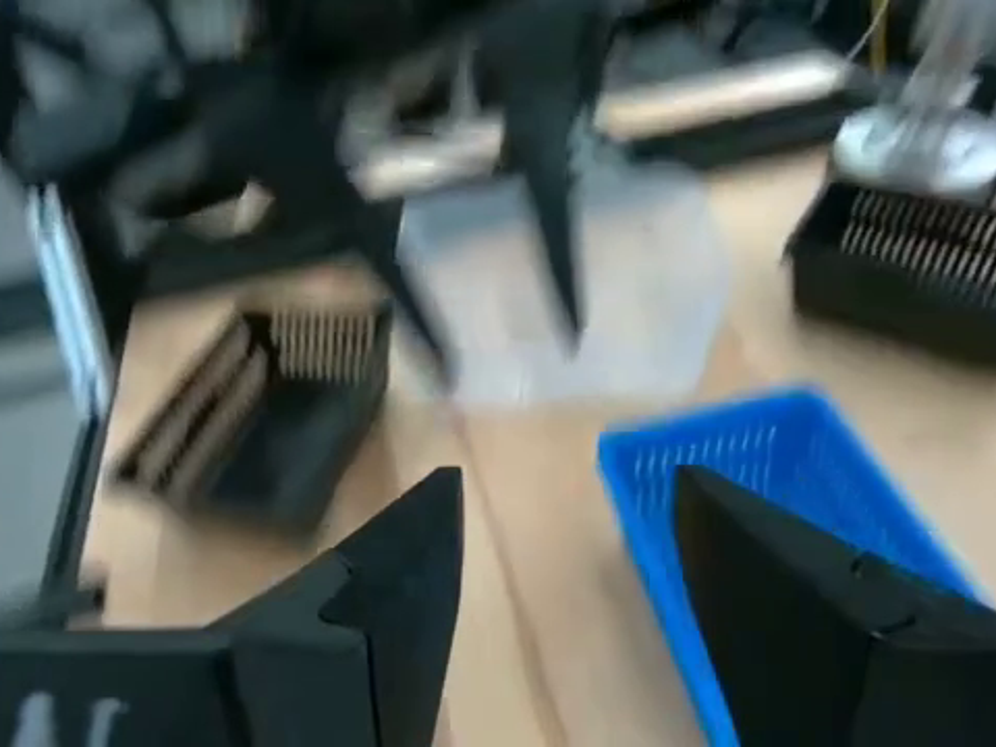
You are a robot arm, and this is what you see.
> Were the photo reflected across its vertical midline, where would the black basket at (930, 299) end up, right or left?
left
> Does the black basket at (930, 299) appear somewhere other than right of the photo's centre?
no
